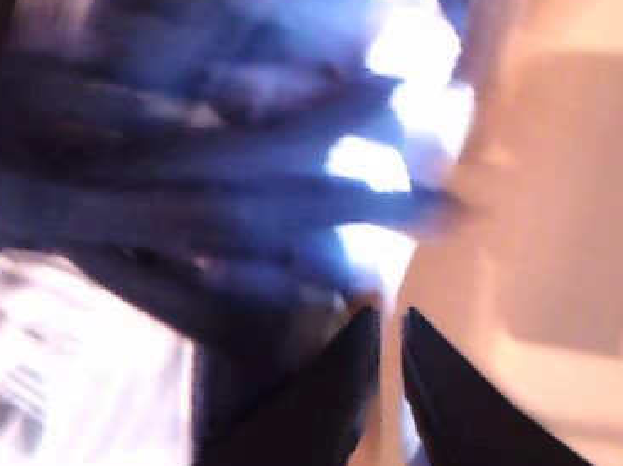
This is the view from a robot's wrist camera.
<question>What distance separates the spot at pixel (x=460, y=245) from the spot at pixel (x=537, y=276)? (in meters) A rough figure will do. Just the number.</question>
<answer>0.02</answer>
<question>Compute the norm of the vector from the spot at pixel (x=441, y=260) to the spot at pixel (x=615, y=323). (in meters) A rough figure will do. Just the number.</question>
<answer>0.04</answer>
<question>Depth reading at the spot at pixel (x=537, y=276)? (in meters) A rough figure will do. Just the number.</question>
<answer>0.17</answer>
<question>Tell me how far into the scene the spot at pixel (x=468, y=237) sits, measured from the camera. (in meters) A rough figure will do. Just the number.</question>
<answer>0.18</answer>
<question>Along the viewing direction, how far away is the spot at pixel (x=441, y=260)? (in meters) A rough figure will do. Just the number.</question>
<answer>0.18</answer>
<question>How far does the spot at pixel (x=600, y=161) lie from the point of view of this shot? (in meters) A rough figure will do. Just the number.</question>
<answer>0.16</answer>
